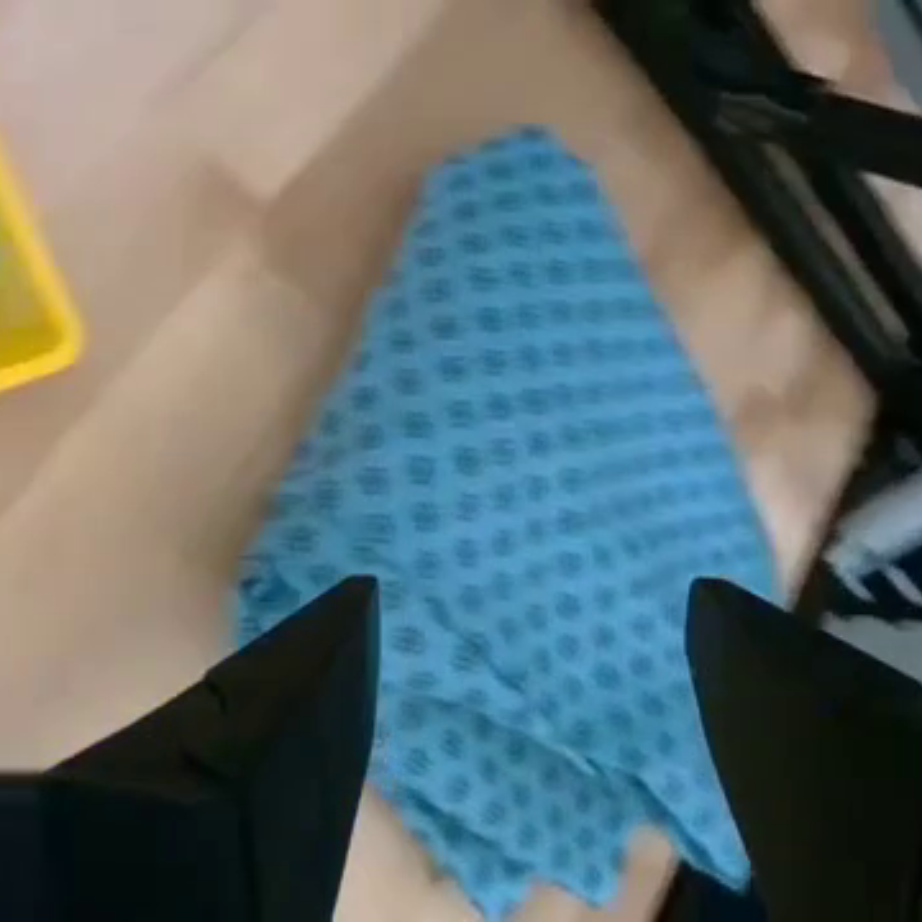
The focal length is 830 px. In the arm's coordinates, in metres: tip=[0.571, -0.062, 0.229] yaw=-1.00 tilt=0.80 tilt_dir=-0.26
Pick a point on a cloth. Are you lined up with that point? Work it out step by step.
Cloth: at (518, 513)
Spot straight below the gripper: (103, 609)
Offset right in the picture ~ 0.125 m
Offset up in the picture ~ 0.034 m
Picture right, in the arm's axes = (cos(yaw), sin(yaw)) = (cos(-1.00), sin(-1.00)) = (0.540, -0.841)
Picture up, in the arm's axes = (-sin(yaw), cos(yaw)) = (0.841, 0.540)
Move = offset right * picture right + offset up * picture up = 0.125 * (0.540, -0.841) + 0.034 * (0.841, 0.540) = (0.096, -0.087) m
Goal = tip + move = (0.571, -0.062) + (0.096, -0.087) = (0.667, -0.149) m
Distance to move = sqrt(0.096**2 + (-0.087)**2) = 0.130 m
Lined up (within 0.02 m)? 0.130 >= 0.02, so no
